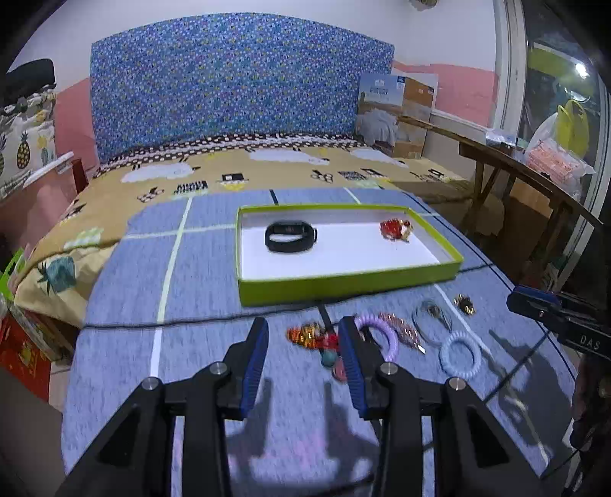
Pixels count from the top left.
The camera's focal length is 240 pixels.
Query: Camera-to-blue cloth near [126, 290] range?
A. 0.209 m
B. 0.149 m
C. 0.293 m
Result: A
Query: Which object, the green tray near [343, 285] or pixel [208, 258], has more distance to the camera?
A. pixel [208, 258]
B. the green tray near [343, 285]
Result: A
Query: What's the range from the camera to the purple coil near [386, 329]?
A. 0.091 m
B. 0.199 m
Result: B
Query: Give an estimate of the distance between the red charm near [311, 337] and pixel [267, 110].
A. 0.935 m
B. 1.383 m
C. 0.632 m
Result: B
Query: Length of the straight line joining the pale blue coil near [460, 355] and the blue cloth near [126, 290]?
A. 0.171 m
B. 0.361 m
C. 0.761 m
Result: B
